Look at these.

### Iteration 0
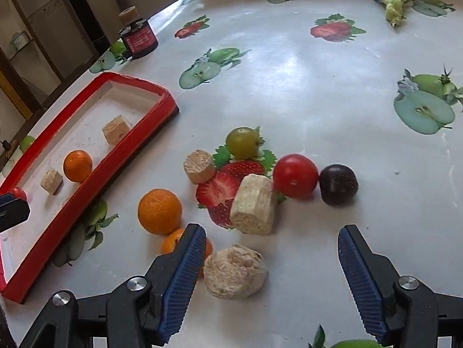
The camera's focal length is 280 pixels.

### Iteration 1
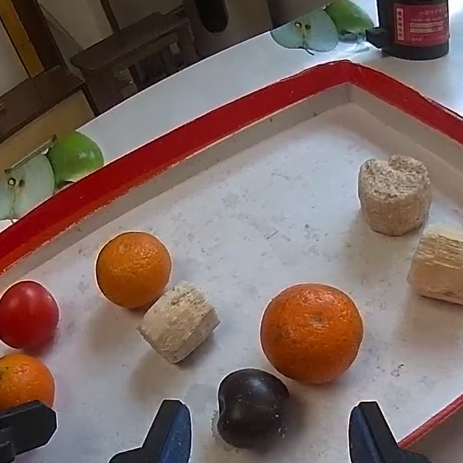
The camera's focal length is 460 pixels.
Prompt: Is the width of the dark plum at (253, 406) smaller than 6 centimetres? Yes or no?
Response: Yes

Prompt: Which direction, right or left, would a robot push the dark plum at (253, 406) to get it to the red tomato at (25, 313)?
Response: left

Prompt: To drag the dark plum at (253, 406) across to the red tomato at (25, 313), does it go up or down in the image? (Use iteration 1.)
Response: up

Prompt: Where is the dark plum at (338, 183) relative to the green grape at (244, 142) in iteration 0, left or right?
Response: right

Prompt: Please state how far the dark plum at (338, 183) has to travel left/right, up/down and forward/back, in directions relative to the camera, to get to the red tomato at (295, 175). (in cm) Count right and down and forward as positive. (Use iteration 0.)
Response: [-2.7, -0.5, 0.5]

